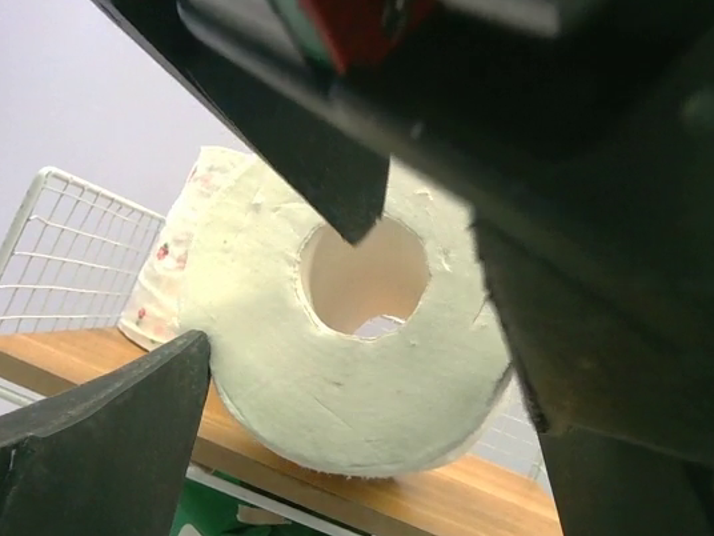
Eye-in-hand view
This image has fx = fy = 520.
Tell me how far it is between the spot at pixel 153,284 and the spot at pixel 156,338. In cm, please. Reply in plain English.

~3.0 centimeters

Tell me how far it is between the spot at pixel 5,146 and the spot at pixel 192,510. In cm, please. Reply in plain English.

~54.0 centimeters

Tell me how far it is between the spot at pixel 429,240 and the spot at pixel 606,478. In cm, please. Reply in plain English.

~8.1 centimeters

When you look at this picture and think about how far things are from the camera, which would you say is nearer, the spot at pixel 156,338 or the spot at pixel 606,478? Reply in plain English.

Pretty sure it's the spot at pixel 606,478.

Distance from camera: which is greater, the spot at pixel 5,146 or the spot at pixel 429,240? Reply in plain English.

The spot at pixel 5,146 is the farther one.

